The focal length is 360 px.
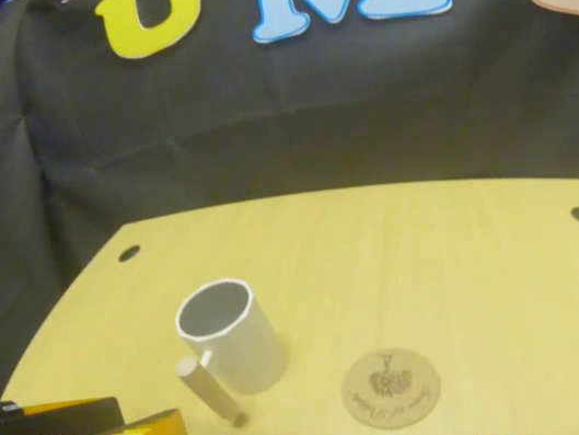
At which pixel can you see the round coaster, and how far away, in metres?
[391, 388], 0.271 metres

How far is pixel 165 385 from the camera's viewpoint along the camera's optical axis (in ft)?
1.17

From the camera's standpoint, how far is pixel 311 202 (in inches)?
27.05

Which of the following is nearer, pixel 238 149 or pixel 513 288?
pixel 513 288

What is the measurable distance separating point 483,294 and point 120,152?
868 millimetres

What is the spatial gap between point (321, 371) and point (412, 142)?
470 mm

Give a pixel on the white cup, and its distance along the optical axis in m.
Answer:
[232, 334], 0.268 m

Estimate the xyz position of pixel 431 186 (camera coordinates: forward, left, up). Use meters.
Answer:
(0.621, -0.258, 0.072)

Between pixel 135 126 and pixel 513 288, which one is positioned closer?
pixel 513 288

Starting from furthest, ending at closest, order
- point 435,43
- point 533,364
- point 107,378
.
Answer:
point 435,43
point 107,378
point 533,364

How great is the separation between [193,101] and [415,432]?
2.490ft

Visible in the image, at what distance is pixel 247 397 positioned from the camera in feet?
1.01

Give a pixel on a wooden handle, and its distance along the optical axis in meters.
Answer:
(208, 388), 0.239 meters

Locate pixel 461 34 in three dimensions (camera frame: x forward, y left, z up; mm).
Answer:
(460, -239, 361)

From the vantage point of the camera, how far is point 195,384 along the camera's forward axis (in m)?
0.23

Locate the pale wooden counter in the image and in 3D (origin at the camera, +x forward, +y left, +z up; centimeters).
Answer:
[559, 307], at (29.0, -29.1, -9.9)

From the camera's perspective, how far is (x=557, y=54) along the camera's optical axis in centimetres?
40.2

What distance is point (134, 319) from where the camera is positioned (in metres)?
0.50

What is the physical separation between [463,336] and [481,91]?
45.5 centimetres

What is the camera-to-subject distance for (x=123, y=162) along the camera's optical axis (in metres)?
0.84

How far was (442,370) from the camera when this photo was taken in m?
0.27
